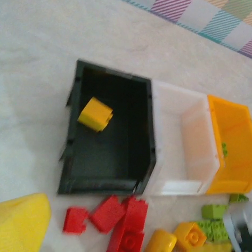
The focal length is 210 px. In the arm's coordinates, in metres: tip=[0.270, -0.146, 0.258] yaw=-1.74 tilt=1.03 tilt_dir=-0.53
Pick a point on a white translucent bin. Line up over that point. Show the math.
White translucent bin: at (169, 100)
Going straight down, the gripper lands at: (67, 222)
Error right in the image ≈ 0.144 m
Error up in the image ≈ 0.210 m
Image right, in the arm's axes = (cos(yaw), sin(yaw)) = (cos(-1.74), sin(-1.74)) = (-0.168, -0.986)
Image up, in the arm's axes = (-sin(yaw), cos(yaw)) = (0.986, -0.168)
Move = error right · image right + error up · image up = 0.144 · (-0.168, -0.986) + 0.210 · (0.986, -0.168) = (0.183, -0.177) m
Goal = tip + move = (0.270, -0.146) + (0.183, -0.177) = (0.453, -0.323) m
Length of the move = √(0.183² + (-0.177)²) = 0.255 m
Lined up to begin with (within 0.02 m)? 0.255 ≥ 0.02, so no
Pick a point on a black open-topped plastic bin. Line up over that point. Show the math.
Black open-topped plastic bin: at (118, 151)
Going straight down, the gripper lands at: (67, 222)
Error right in the image ≈ 0.068 m
Error up in the image ≈ 0.112 m
Image right, in the arm's axes = (cos(yaw), sin(yaw)) = (cos(-1.74), sin(-1.74)) = (-0.168, -0.986)
Image up, in the arm's axes = (-sin(yaw), cos(yaw)) = (0.986, -0.168)
Move = error right · image right + error up · image up = 0.068 · (-0.168, -0.986) + 0.112 · (0.986, -0.168) = (0.099, -0.086) m
Goal = tip + move = (0.270, -0.146) + (0.099, -0.086) = (0.369, -0.232) m
Length of the move = √(0.099² + (-0.086)²) = 0.131 m
Lined up to begin with (within 0.02 m)? 0.131 ≥ 0.02, so no
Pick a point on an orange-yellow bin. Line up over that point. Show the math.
Orange-yellow bin: at (241, 172)
Going straight down, the gripper lands at: (67, 222)
Error right in the image ≈ 0.329 m
Error up in the image ≈ 0.099 m
Image right, in the arm's axes = (cos(yaw), sin(yaw)) = (cos(-1.74), sin(-1.74)) = (-0.168, -0.986)
Image up, in the arm's axes = (-sin(yaw), cos(yaw)) = (0.986, -0.168)
Move = error right · image right + error up · image up = 0.329 · (-0.168, -0.986) + 0.099 · (0.986, -0.168) = (0.042, -0.341) m
Goal = tip + move = (0.270, -0.146) + (0.042, -0.341) = (0.312, -0.487) m
Length of the move = √(0.042² + (-0.341)²) = 0.344 m
Lined up to begin with (within 0.02 m)? 0.344 ≥ 0.02, so no
